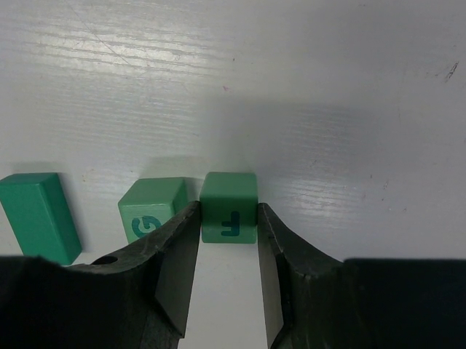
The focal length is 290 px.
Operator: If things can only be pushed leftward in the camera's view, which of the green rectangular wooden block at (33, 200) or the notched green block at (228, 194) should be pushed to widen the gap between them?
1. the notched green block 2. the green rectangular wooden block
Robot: 2
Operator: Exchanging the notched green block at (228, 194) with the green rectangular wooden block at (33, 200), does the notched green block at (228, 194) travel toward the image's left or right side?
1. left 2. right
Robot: 1
